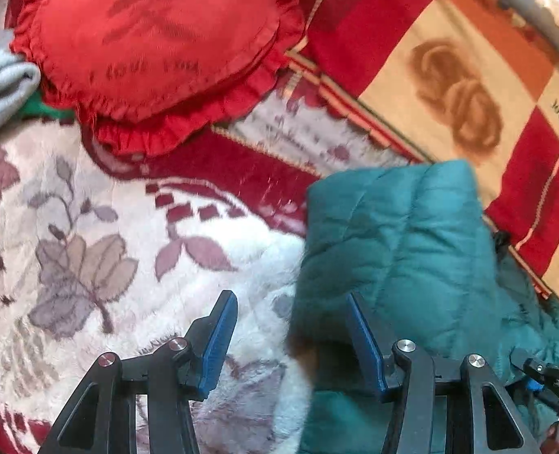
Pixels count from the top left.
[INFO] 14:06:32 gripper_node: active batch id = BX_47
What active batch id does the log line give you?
The active batch id is BX_47.

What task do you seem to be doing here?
Handling or folding teal clothing

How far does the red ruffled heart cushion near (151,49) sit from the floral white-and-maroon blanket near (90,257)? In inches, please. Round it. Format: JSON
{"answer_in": 9}

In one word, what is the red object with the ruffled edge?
Cushion

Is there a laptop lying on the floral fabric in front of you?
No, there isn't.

